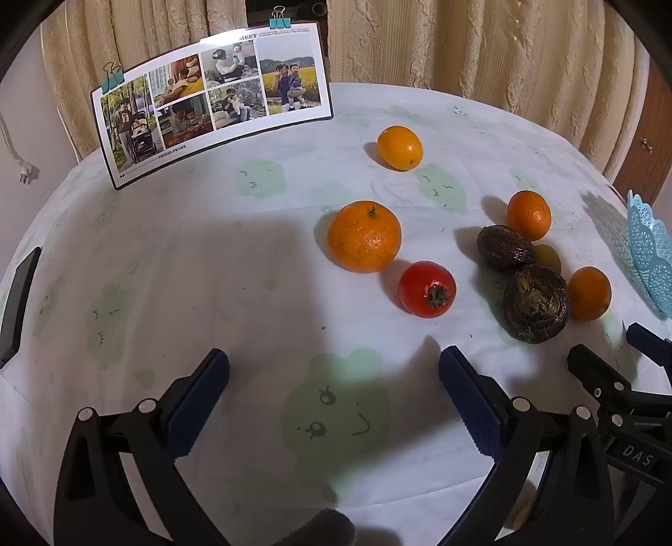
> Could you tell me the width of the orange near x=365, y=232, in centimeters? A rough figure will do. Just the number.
4
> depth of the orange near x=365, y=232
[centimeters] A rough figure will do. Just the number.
12
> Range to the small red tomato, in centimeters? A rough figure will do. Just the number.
11
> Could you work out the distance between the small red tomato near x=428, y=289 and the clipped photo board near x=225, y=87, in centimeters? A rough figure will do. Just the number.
30
